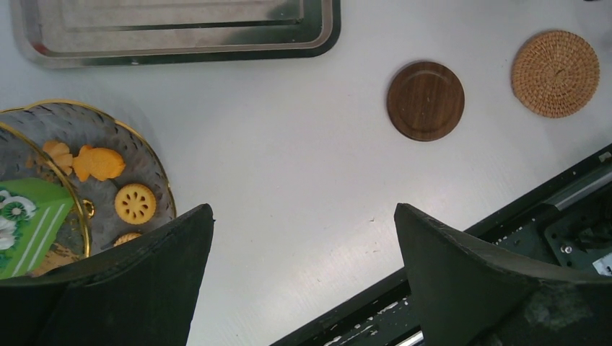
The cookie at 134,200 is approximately 4.6 centimetres in width.
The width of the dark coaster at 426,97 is 8.9 centimetres.
